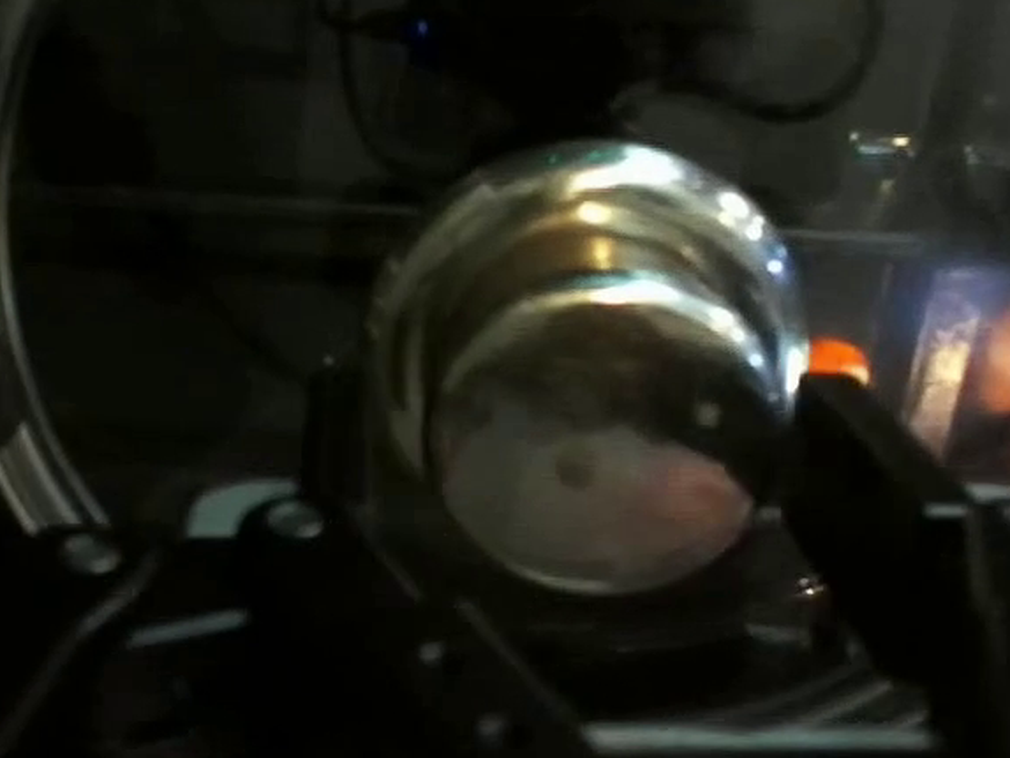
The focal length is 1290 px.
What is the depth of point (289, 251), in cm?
22.9
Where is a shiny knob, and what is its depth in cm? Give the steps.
Location: (584, 309)
Opposite edges: (429, 217), (761, 499)
Size in pixels = sqrt((761 - 429)**2 + (499 - 217)**2) = 436 px
Physical size ~ 5.4 cm
Depth = focal length * physical size / size in pixels = 1290 * 5.4 / 436 = 16.0 cm
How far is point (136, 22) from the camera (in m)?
0.211
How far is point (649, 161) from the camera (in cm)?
17.0
